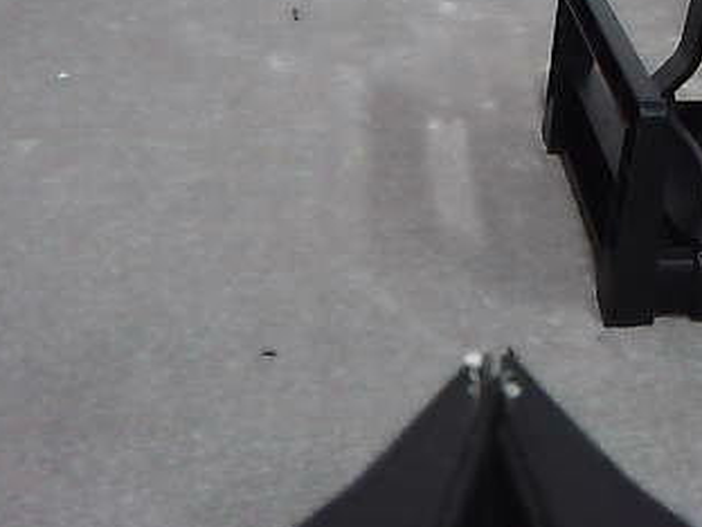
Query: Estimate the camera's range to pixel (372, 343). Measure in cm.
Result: 31.2 centimeters from the camera.
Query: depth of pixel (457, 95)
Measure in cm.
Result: Roughly 43.5 centimeters.
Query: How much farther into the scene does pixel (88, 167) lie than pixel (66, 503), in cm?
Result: Close to 12.1 centimeters.
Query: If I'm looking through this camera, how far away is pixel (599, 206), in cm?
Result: Around 33.5 centimeters.
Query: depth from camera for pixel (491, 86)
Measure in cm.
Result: Pixel (491, 86) sits about 44.3 centimeters away.
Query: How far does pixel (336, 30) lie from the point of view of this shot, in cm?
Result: Around 48.6 centimeters.
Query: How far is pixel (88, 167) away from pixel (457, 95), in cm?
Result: roughly 15.2 centimeters
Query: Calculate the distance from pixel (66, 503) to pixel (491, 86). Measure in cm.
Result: Straight line: 25.6 centimeters.
